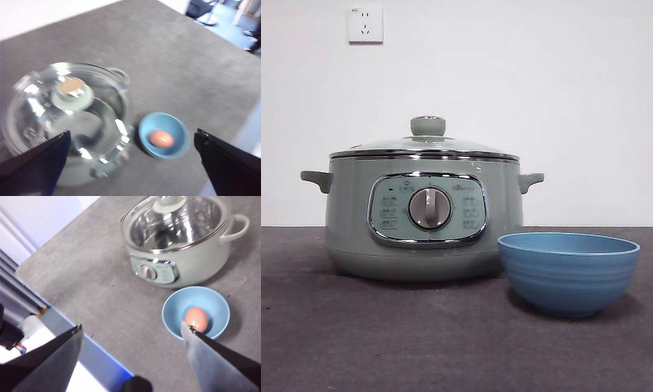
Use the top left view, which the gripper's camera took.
Measured against the lid seen at (37, 110) and the bowl seen at (143, 131), the gripper tips sit closer to the lid.
The in-plane displacement between the gripper axis and the egg seen at (160, 138) amounts to 70 mm to the right and 192 mm down.
